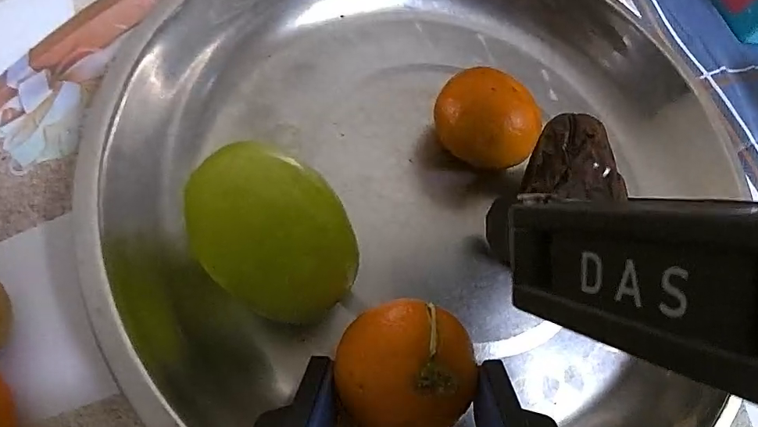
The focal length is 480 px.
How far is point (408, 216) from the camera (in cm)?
15.7
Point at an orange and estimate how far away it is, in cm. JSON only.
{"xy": [404, 371], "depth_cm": 10.3}
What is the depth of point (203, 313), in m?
0.12
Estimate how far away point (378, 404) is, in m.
0.10
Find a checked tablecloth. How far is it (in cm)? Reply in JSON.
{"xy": [25, 180], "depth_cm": 13.0}
